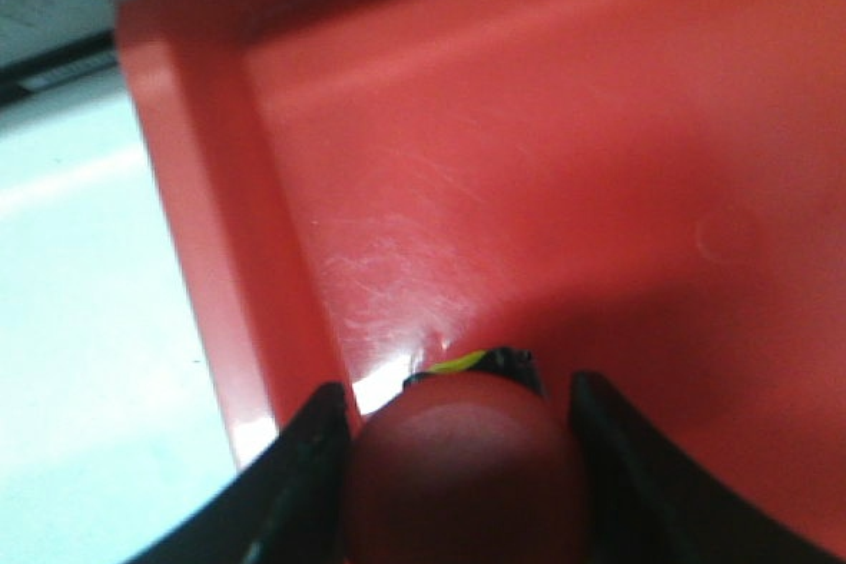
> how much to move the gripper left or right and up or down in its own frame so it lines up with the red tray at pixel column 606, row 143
right: 4.0 cm / up: 2.5 cm
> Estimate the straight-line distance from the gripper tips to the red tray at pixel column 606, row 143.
11.4 cm
